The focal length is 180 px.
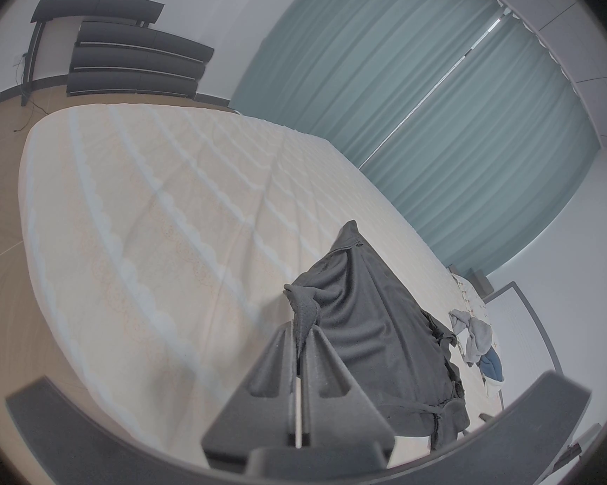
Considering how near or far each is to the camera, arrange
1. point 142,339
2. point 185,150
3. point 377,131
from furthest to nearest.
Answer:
point 377,131 > point 185,150 > point 142,339

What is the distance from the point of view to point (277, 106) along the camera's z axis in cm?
151.4

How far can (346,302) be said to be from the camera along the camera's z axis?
0.241m

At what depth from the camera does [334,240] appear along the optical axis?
352 mm

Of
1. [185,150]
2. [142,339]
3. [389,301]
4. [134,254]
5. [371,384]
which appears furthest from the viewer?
[389,301]

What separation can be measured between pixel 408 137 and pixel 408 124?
4.12 inches

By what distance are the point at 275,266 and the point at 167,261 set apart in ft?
0.399

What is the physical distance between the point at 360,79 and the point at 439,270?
62.08 inches

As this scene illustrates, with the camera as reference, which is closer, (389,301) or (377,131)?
(389,301)

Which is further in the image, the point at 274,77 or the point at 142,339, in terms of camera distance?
the point at 274,77

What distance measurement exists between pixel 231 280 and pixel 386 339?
0.239 metres

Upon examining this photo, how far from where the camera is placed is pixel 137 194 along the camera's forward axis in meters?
0.152

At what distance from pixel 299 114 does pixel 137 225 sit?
178.9 cm

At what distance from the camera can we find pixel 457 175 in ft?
3.847

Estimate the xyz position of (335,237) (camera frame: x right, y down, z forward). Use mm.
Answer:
(65, -10, 366)

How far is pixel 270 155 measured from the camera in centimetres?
41.6

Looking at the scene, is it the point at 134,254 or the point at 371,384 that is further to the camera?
the point at 371,384

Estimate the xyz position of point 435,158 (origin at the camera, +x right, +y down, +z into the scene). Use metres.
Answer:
(1.078, -0.665, 1.199)

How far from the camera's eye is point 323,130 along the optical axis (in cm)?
145.9

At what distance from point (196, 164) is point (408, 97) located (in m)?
1.663

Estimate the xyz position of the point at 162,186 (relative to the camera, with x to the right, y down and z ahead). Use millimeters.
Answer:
(-171, -66, 179)

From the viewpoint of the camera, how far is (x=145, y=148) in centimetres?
18.7

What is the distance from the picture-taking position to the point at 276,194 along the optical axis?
323 mm
